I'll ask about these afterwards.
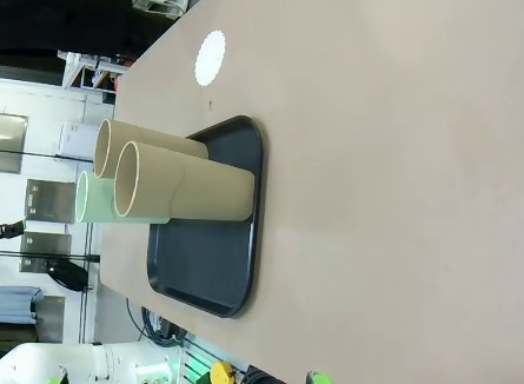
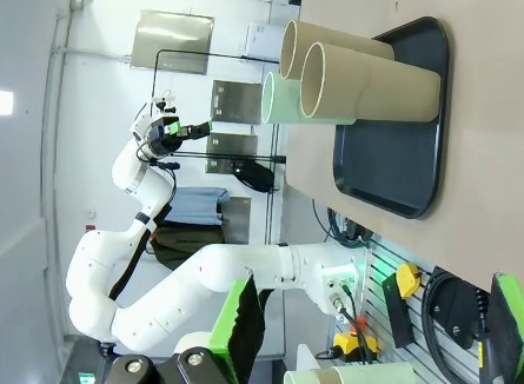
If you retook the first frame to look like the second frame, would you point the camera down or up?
Down.

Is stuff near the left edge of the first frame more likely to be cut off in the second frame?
No.

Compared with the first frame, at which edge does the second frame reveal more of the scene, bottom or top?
Bottom.

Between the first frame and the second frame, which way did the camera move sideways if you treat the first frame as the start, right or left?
Left.

